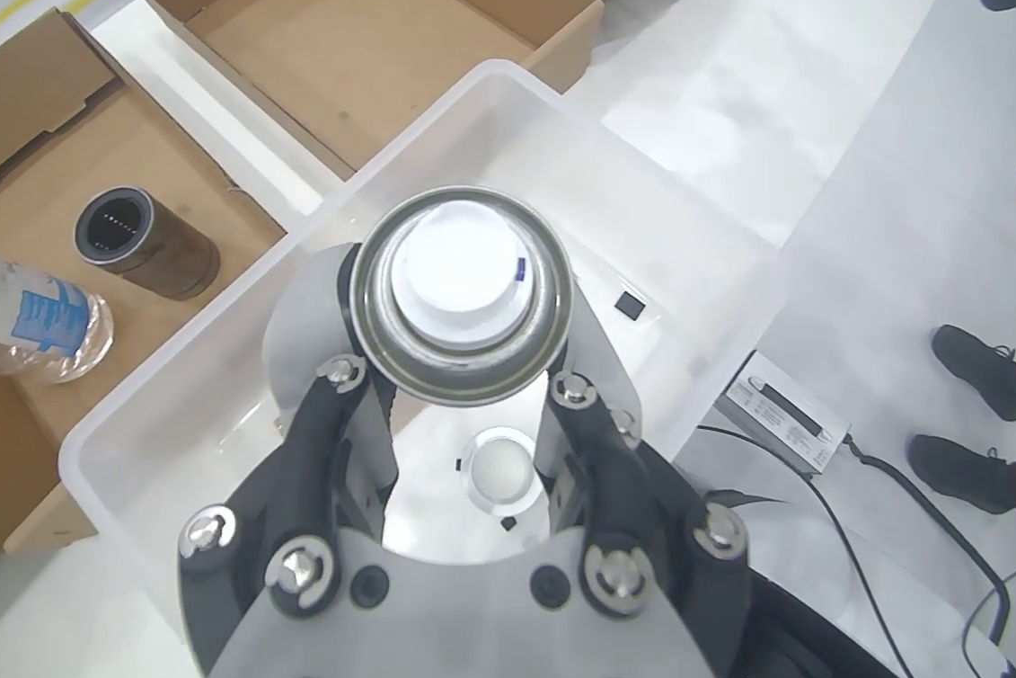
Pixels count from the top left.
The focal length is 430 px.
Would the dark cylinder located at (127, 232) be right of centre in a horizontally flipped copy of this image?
yes
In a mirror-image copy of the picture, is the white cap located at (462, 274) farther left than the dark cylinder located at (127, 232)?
yes
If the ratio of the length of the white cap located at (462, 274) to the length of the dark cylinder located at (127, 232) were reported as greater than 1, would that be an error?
yes
